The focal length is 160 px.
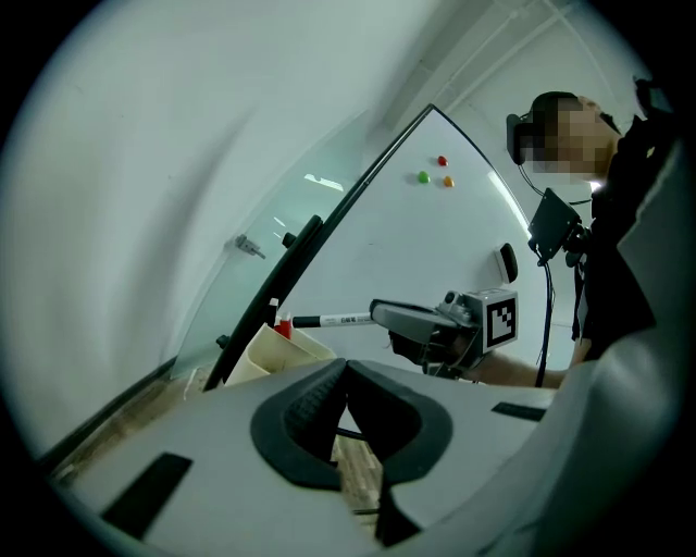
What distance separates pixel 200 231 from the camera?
48.7cm

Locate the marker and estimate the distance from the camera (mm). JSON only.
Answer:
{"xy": [336, 319], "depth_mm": 199}

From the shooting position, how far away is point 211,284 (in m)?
0.737

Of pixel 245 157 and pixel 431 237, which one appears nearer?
pixel 431 237

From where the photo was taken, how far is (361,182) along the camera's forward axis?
274 mm

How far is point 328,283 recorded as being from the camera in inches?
10.35

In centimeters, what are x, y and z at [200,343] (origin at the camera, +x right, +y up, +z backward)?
(-91.6, -40.6, -78.3)

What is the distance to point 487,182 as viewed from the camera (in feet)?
1.197

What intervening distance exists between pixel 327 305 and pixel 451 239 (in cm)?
29.5

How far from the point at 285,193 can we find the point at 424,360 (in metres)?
1.069

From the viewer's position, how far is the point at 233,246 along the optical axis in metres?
0.758

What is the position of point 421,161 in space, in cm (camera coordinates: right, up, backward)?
(16.7, 26.5, -30.8)

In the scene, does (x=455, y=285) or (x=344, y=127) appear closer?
(x=455, y=285)

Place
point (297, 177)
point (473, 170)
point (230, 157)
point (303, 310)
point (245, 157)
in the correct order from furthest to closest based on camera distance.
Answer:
1. point (297, 177)
2. point (245, 157)
3. point (230, 157)
4. point (473, 170)
5. point (303, 310)

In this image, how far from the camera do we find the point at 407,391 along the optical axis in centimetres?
6.4

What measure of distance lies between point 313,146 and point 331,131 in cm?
18.2

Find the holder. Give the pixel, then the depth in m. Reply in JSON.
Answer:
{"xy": [266, 353], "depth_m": 0.190}

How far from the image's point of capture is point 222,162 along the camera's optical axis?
14.95 inches

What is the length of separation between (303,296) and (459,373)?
252mm
